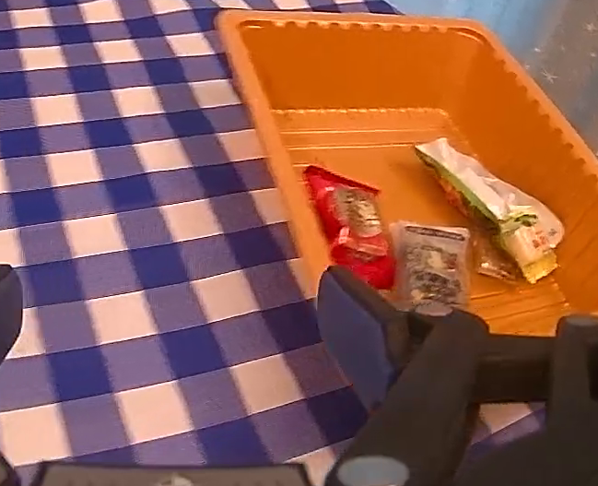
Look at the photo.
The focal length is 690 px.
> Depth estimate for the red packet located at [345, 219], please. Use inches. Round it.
15 in.
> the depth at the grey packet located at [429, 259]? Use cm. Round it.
38 cm.
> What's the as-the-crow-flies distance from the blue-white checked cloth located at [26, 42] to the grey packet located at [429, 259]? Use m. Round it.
0.32 m.
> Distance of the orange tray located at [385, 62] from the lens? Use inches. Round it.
19 in.
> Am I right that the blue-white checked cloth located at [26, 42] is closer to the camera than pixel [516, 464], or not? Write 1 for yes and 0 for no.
0
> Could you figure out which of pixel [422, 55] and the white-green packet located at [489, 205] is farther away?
Pixel [422, 55].
